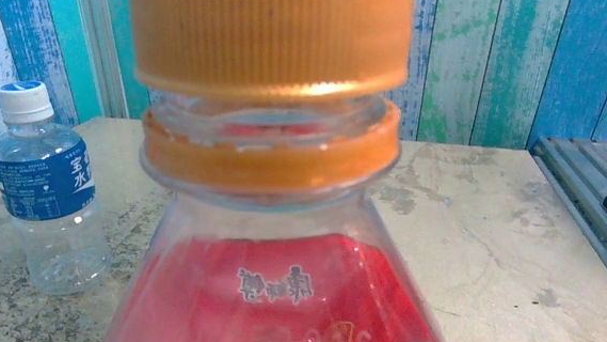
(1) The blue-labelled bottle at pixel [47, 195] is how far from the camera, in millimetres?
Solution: 289 millimetres.
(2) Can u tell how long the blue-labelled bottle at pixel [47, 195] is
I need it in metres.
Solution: 0.16 metres.
